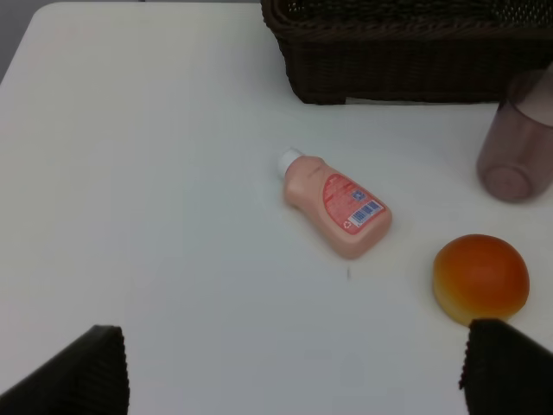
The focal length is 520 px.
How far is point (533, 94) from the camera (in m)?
0.41
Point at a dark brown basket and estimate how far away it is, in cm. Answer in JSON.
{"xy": [430, 51], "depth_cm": 46.6}
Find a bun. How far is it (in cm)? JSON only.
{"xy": [480, 272], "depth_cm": 36.5}
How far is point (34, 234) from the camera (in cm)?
43.9
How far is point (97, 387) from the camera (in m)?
0.10
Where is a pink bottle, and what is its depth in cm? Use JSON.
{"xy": [354, 220], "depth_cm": 40.6}
